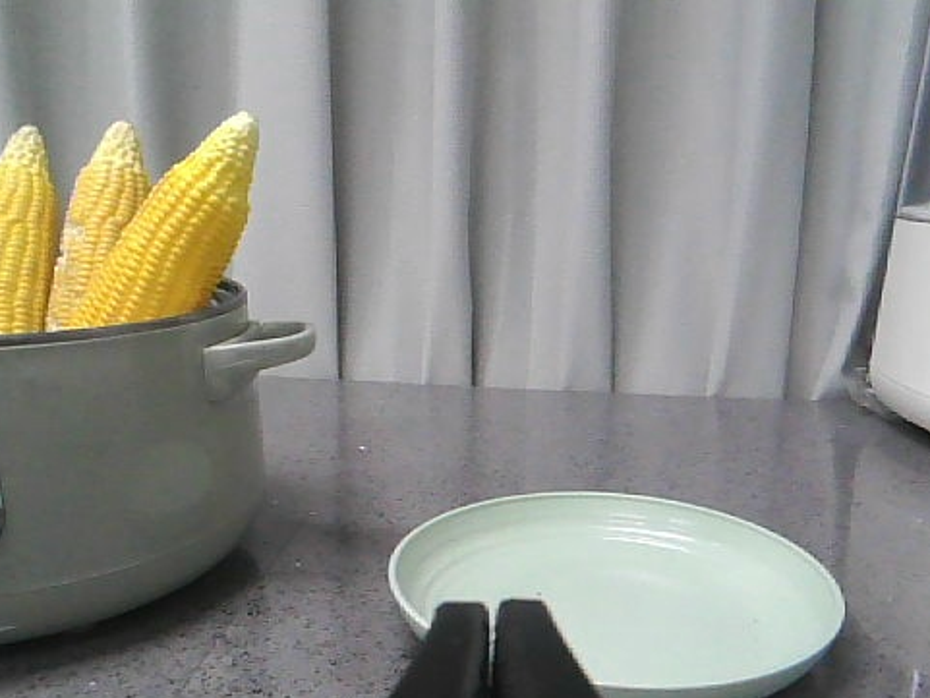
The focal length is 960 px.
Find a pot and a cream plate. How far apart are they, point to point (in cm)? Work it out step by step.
Pot: pixel (72, 472), depth: about 37.3 cm
Cream plate: pixel (691, 611), depth: about 43.5 cm
Offset across the image: about 26.1 cm
Depth offset = 43.5 - 37.3 = 6.2 cm
Straight-line distance = sqrt(offset across the image^2 + depth offset^2) = sqrt(26.1^2 + 6.2^2) = 26.8 cm
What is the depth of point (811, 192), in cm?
82.1
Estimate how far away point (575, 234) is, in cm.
82.8
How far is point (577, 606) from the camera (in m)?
0.44
